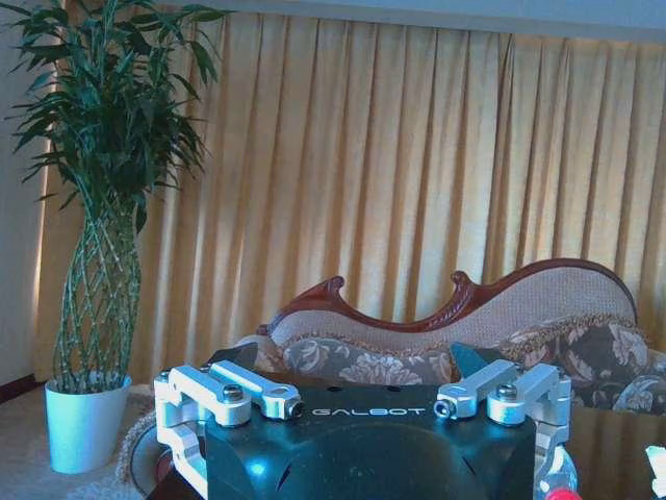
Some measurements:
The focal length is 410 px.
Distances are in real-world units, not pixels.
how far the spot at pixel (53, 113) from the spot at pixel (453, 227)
6.6 ft.
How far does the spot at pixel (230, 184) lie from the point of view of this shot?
8.0 ft.
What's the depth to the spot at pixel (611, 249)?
7.8 ft.
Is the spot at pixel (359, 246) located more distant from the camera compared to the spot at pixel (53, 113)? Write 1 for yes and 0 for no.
1
